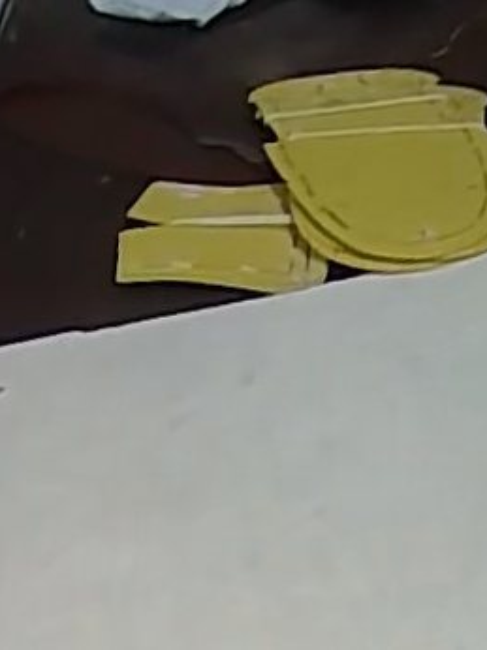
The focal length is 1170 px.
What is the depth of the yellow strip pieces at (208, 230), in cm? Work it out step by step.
Opposite edges: (116, 255), (327, 261)
True size ≈ 8.6 cm
Size in pixels = √((327 - 116)² + (261 - 255)²) = 211 px
Distance = focal length · true size / size in pixels = 1170 · 8.6 / 211 = 47.7 cm
